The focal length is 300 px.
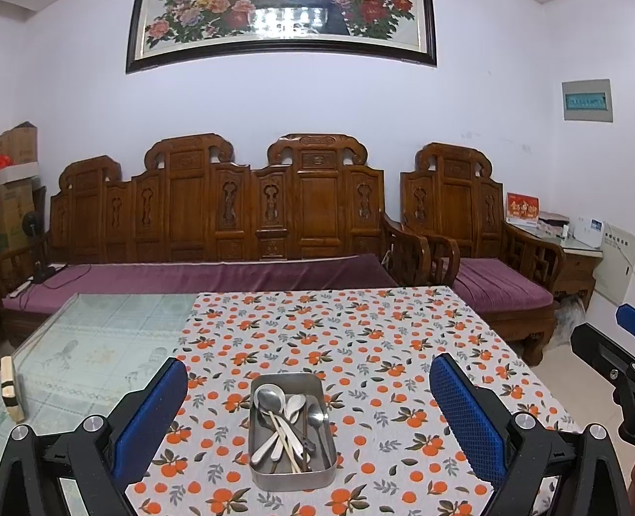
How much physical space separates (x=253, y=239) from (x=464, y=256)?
3.943 feet

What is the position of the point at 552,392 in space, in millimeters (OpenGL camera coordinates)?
(1180, -643, -1052)

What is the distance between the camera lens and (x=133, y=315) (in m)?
0.772

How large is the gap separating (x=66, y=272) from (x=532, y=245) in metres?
2.648

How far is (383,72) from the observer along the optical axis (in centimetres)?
143.8

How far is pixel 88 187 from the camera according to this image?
142.5 centimetres

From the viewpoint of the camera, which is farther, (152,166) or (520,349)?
(152,166)

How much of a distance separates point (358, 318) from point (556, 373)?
131.4 centimetres

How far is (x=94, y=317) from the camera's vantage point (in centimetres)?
73.8

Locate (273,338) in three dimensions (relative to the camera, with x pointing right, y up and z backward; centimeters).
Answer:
(-10.6, -19.3, -70.8)

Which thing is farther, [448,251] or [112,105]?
[112,105]

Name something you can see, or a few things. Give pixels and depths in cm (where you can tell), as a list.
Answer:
- carved wooden sofa [221, 229]: 152.9 cm
- small wooden block [11, 387]
- orange-print tablecloth [374, 367]: 60.7 cm
- rectangular metal tin [292, 472]
- glass-topped table [83, 357]

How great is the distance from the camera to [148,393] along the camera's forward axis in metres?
0.081

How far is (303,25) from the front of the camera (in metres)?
1.310

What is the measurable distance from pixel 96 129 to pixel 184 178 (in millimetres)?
752

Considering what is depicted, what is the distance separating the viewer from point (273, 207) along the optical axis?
1.545 m

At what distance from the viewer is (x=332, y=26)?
52.01 inches

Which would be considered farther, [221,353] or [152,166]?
[152,166]
